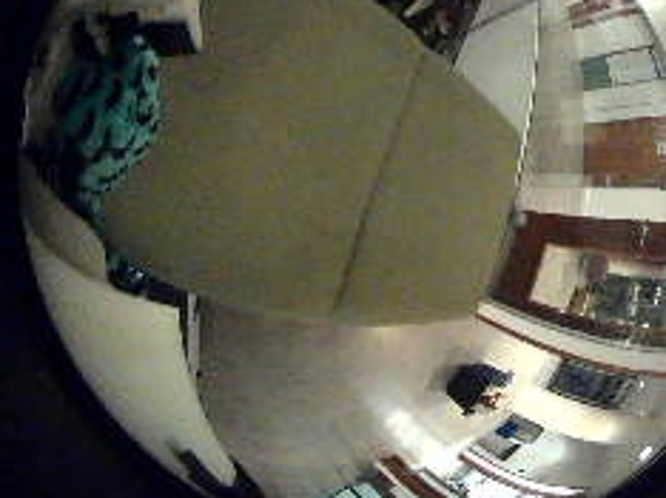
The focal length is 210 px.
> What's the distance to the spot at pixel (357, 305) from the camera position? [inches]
about 20.7 in
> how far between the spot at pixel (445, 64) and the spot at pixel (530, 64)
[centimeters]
about 256.2 cm
